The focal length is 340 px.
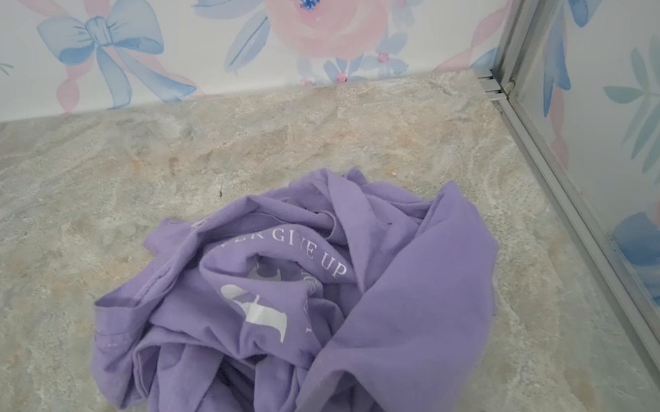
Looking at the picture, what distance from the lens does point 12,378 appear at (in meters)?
0.238

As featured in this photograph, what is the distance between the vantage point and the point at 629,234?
1.076 feet

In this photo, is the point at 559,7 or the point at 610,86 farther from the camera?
the point at 559,7

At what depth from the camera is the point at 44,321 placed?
10.47 inches

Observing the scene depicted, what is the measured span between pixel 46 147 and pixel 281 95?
29.0cm

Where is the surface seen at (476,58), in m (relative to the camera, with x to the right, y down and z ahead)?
(0.193, -0.182, 0.485)

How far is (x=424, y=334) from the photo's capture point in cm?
19.6

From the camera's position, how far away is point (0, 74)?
1.416 feet

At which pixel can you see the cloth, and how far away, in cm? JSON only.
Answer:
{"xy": [301, 330], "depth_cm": 18.2}

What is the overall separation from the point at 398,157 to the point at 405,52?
0.578 ft

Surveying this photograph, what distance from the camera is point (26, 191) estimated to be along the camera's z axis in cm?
36.1

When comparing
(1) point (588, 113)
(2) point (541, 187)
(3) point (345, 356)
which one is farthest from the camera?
(1) point (588, 113)

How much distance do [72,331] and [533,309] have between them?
36.2 centimetres

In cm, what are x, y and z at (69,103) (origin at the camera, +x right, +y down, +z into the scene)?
(-36.0, -13.1, 46.8)

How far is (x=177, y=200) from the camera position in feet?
1.126

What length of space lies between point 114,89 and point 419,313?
0.477 meters

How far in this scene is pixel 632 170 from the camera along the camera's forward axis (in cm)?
32.5

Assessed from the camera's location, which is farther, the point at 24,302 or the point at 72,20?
the point at 72,20
